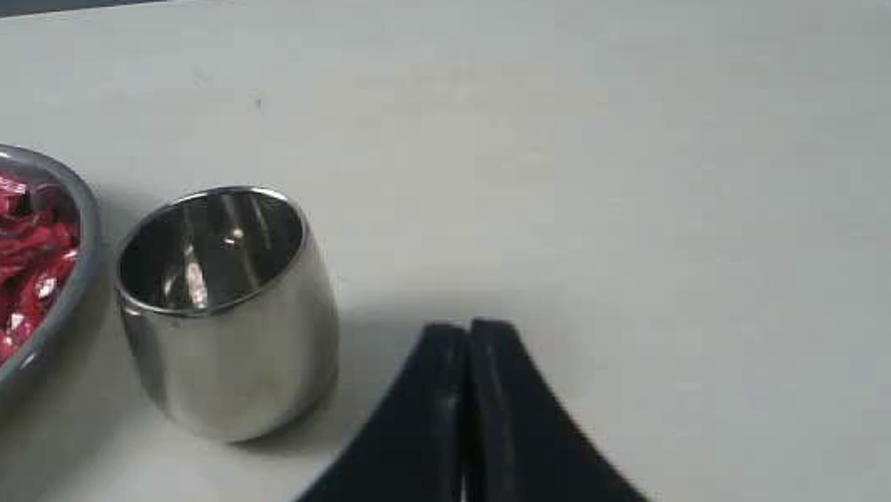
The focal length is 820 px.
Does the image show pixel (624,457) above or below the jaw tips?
Pixel (624,457) appears below the jaw tips in the image.
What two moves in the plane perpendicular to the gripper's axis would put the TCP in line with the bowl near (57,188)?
Shift 19.4 cm to the left and 7.9 cm down.
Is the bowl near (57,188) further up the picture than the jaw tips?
Yes.
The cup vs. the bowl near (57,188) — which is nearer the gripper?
I'd say the cup.
